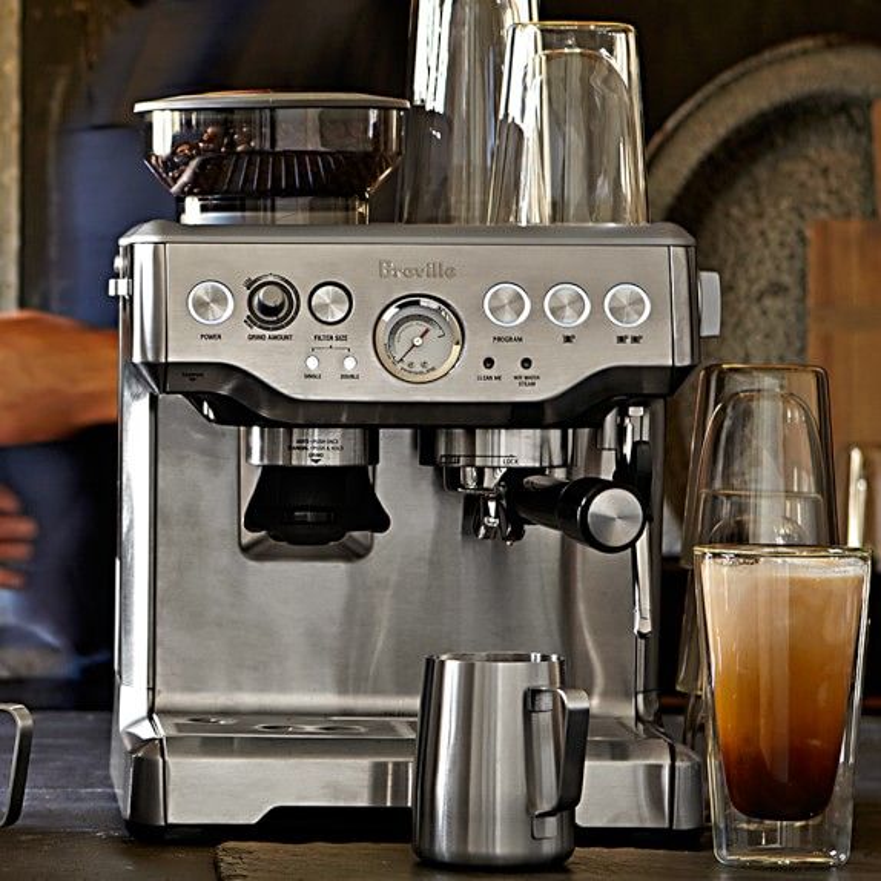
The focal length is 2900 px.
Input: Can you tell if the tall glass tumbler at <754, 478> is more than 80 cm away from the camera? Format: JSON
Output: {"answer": true}
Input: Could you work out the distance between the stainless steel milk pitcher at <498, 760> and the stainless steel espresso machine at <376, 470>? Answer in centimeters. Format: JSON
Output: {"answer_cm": 25}
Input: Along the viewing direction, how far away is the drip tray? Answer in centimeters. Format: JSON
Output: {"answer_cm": 158}
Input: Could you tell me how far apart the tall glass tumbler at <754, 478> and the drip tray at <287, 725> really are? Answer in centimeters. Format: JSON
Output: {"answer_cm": 29}
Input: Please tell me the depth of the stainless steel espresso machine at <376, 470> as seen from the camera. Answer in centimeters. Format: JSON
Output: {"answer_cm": 163}
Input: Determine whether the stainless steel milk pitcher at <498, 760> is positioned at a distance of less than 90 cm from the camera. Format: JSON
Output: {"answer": false}
